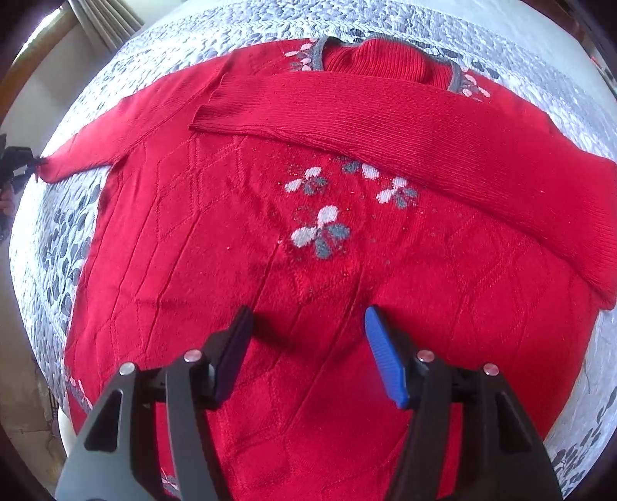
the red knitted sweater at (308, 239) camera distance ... 13 centimetres
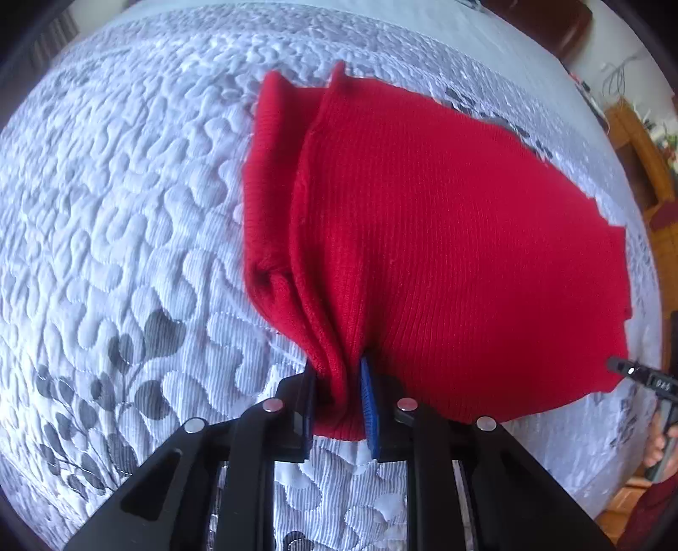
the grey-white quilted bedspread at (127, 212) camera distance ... 12 centimetres
